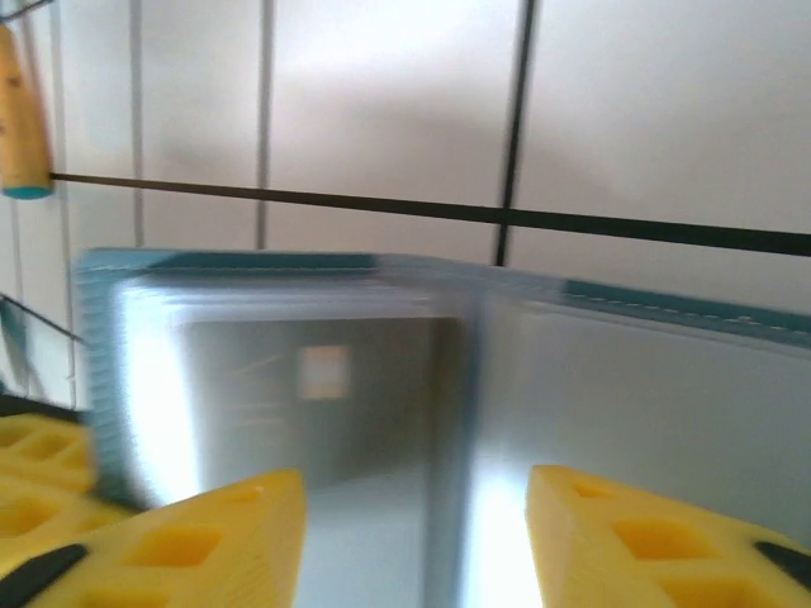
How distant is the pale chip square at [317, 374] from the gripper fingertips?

I'd put it at 0.029 meters.

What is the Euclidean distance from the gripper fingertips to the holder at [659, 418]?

I'd put it at 0.056 meters.

